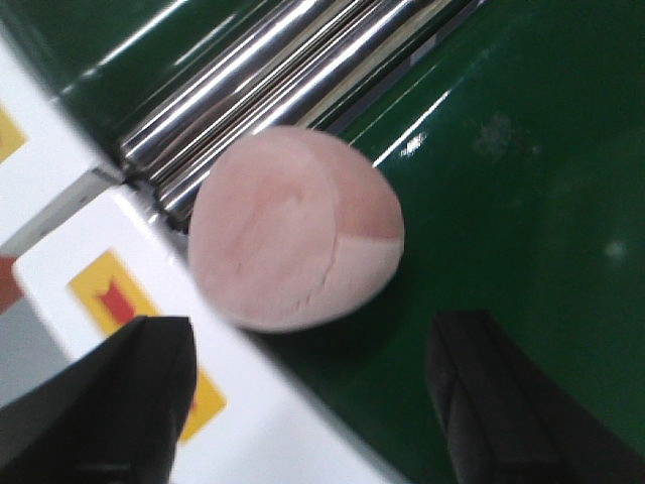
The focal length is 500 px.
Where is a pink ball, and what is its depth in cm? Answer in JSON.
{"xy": [296, 239], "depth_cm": 18.6}
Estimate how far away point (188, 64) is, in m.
0.294
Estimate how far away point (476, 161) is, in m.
0.267
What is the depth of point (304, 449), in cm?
20.8
